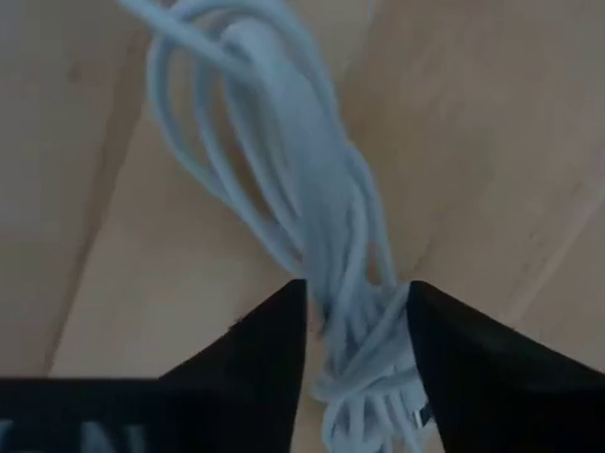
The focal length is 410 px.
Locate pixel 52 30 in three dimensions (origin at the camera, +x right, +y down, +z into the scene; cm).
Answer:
(-6.0, -4.7, 10.0)

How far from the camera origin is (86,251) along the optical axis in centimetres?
11.9

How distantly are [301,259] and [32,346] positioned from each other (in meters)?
0.09

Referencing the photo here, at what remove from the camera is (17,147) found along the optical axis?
0.11 m

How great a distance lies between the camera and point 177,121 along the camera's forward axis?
0.11m

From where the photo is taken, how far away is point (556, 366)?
0.06 metres

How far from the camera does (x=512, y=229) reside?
0.422 ft

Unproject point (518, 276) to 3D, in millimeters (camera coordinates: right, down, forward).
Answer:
(74, 17, 135)

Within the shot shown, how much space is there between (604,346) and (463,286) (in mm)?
69

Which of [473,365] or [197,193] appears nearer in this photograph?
[473,365]

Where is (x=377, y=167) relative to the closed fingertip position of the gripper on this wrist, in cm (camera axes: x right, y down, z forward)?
(0.5, -3.7, 0.7)

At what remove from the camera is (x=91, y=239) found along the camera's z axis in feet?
0.39

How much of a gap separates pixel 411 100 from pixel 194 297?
0.285 feet

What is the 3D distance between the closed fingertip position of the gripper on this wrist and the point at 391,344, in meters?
0.02

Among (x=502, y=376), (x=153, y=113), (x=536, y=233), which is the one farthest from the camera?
(x=536, y=233)

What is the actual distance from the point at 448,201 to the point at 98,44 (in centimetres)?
10.3

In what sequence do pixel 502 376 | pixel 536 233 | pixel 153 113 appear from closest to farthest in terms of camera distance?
pixel 502 376 < pixel 153 113 < pixel 536 233

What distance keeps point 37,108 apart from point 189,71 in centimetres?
4.0

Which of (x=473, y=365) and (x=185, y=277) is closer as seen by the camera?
(x=473, y=365)

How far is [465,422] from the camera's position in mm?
70

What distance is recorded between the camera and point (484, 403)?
2.50 inches

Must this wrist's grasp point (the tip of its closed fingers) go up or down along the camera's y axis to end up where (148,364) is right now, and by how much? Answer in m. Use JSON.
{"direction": "down", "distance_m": 0.025}

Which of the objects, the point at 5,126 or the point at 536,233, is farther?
the point at 536,233

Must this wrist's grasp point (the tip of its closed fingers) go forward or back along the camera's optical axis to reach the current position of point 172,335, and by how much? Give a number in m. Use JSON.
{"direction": "forward", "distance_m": 0.023}

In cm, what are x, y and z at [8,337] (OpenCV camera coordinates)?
(-9.1, 3.4, 13.0)

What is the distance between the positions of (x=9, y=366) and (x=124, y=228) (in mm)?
63

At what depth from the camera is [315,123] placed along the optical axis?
9.7 centimetres
